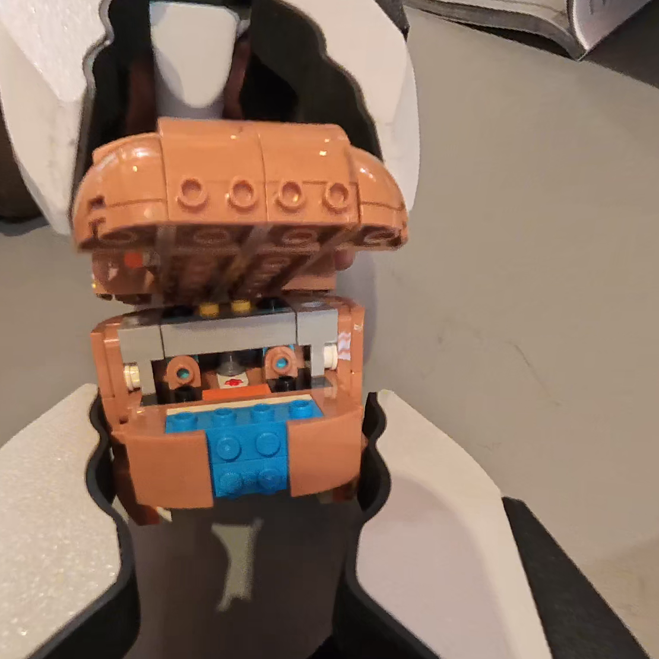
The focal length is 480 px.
1. does point (234, 389) sit closer to the lens than point (0, 522) does
No.
2. Tell me which of point (162, 525) and point (90, 466) is more distant from the lens.
point (162, 525)
3. Depth to point (34, 485), please. (in cm) Number only.
7.6
4. Find the depth of point (134, 249). (in cm) Number only.
8.3
5. Camera-to-point (129, 158) range? (in cm) Number only.
7.7
6. Not the pixel distance, the real one: how far is point (134, 249) from point (162, 525)? (in cm) Number only.
11.7
